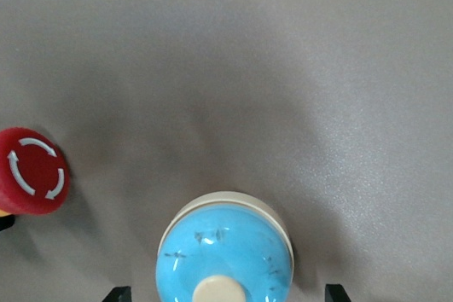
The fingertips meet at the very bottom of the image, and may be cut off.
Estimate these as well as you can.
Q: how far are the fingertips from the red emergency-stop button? About 10.5 cm
